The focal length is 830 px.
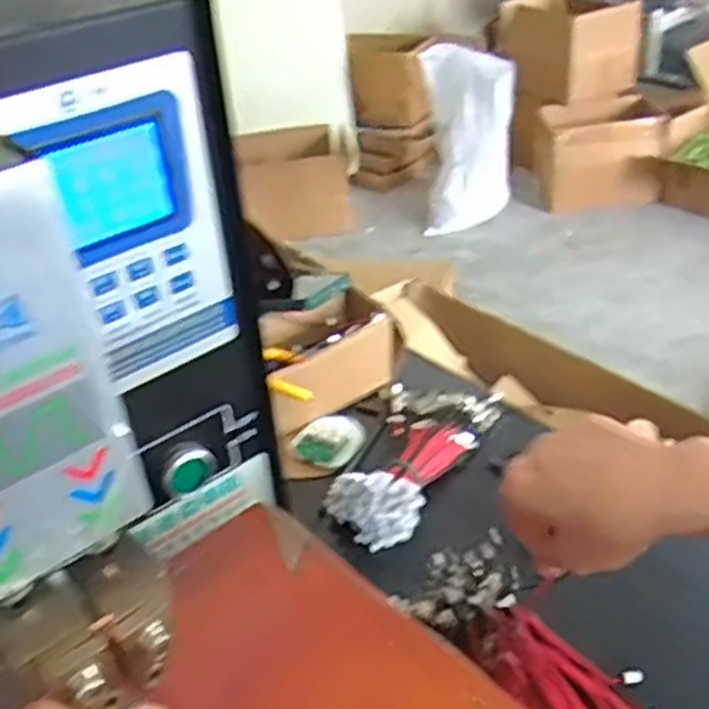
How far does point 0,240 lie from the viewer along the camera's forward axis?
21.9 centimetres

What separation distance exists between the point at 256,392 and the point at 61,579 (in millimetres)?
198

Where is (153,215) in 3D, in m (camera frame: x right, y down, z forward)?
(-0.095, -0.065, 0.392)

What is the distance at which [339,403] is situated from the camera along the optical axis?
71.8cm

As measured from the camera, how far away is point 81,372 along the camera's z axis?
251mm

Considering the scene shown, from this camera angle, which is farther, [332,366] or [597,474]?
[332,366]

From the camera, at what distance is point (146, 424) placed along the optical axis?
0.44 m

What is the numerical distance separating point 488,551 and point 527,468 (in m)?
0.16

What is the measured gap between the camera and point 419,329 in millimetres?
1437

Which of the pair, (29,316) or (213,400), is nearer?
(29,316)

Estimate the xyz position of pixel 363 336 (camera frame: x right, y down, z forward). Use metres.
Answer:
(0.008, -0.015, 0.696)

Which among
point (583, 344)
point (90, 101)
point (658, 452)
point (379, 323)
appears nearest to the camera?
point (90, 101)

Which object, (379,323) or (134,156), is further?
(379,323)

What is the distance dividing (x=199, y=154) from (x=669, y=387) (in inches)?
81.24

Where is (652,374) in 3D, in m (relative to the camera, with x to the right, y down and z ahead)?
(0.798, 0.054, 2.221)

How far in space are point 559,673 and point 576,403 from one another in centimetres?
90.0

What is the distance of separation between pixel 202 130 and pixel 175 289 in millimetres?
79

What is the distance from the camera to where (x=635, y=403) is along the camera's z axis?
1.23 m

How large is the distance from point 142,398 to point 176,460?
0.132ft

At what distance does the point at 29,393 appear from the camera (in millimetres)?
240

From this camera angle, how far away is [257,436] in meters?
0.49

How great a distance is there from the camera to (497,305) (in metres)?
2.72

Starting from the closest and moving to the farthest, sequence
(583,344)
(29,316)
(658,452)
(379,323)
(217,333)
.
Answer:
(29,316) → (658,452) → (217,333) → (379,323) → (583,344)
